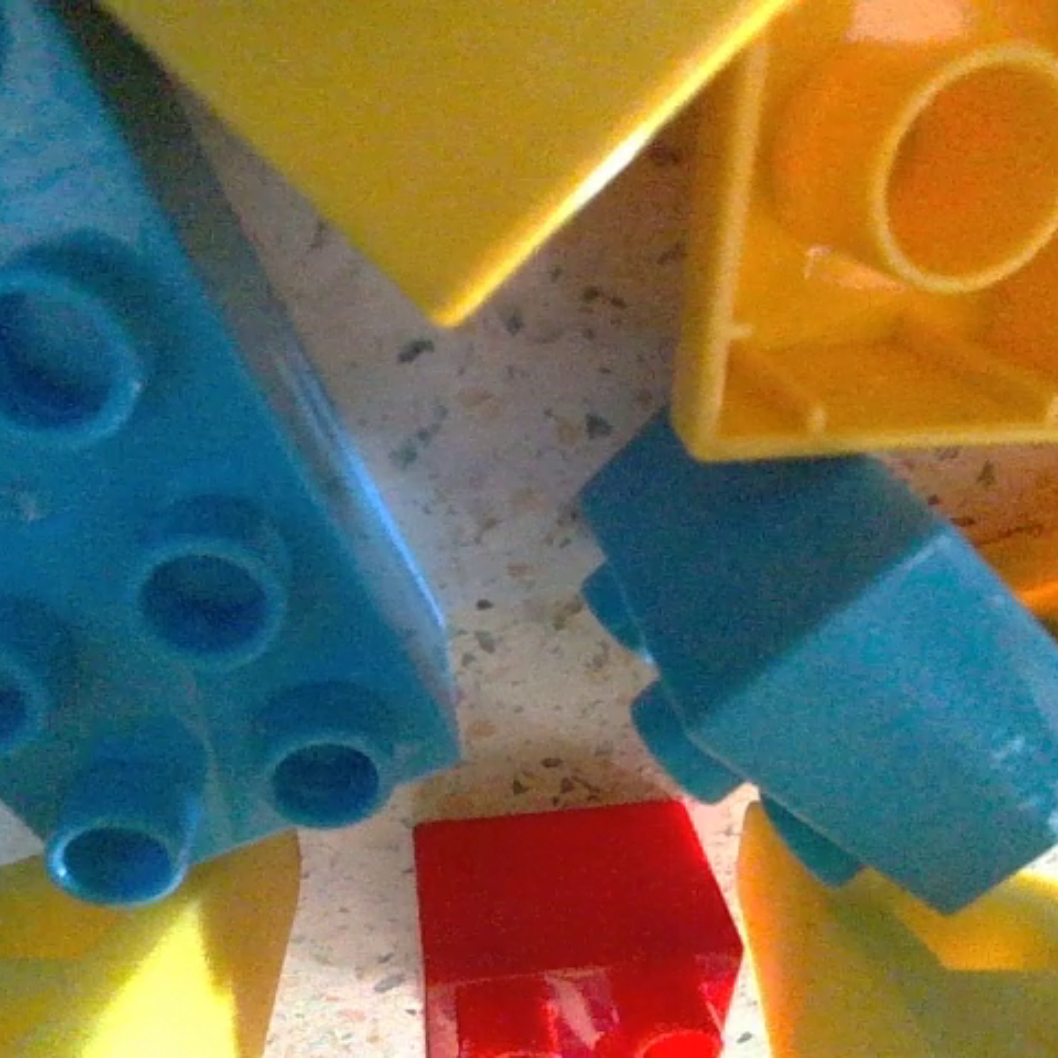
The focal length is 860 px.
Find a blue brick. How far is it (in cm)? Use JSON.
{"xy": [849, 666], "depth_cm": 4.9}
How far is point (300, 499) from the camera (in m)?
0.053
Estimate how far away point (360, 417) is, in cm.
7.1
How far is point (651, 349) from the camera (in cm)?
7.1
